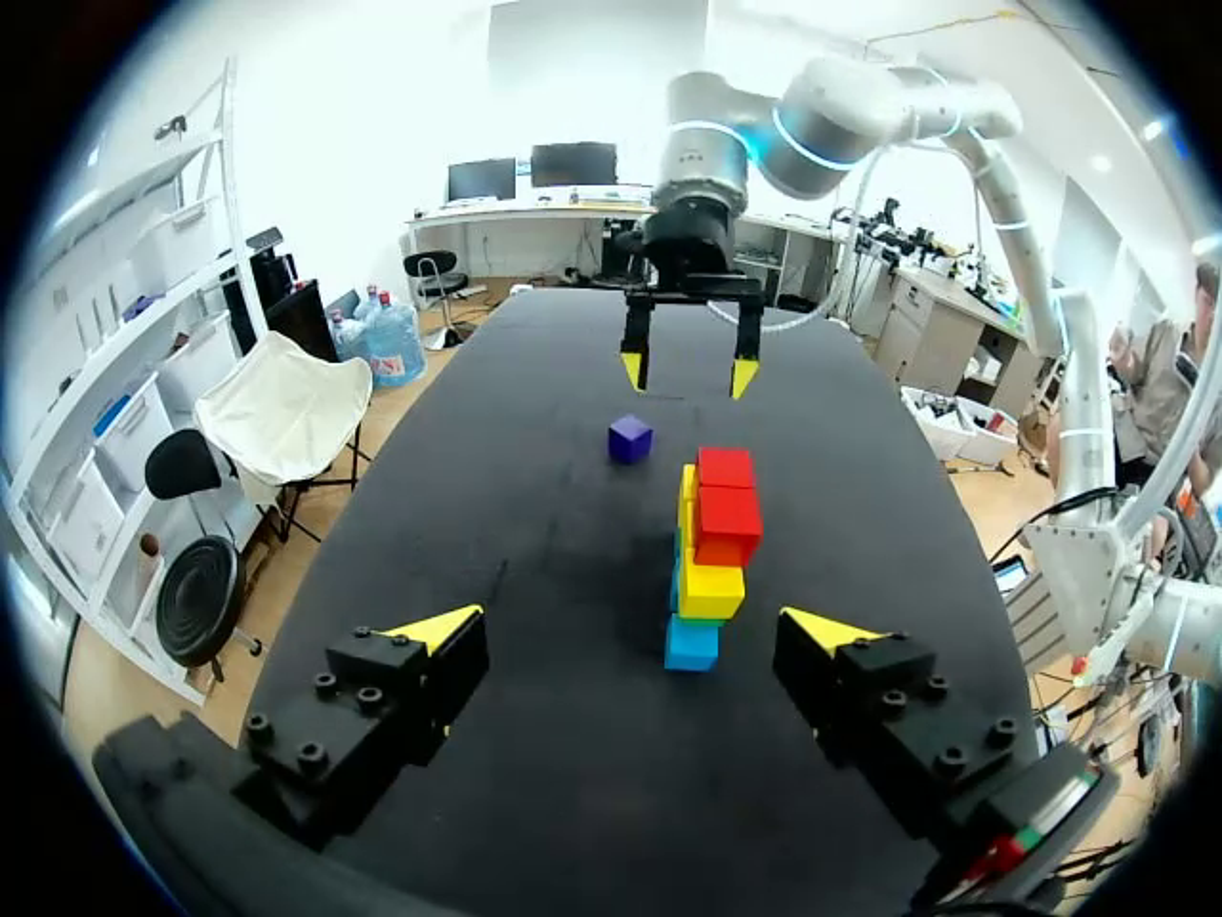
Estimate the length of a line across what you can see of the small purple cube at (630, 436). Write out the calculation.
True size ≈ 4.7 cm
Opposite edges: (630, 415), (630, 463)
Size in the image = 463 − 415 = 48 px
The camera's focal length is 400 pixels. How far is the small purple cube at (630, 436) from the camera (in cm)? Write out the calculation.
Depth = focal length × true size / size in the image = 400 × 4.7 / 48 = 39.2 cm
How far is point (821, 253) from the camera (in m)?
2.468
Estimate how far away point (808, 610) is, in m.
0.281
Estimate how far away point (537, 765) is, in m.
0.194
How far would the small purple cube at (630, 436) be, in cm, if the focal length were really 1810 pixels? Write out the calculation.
Depth = focal length × true size / size in the image = 1810 × 4.7 / 48 = 177.2 cm
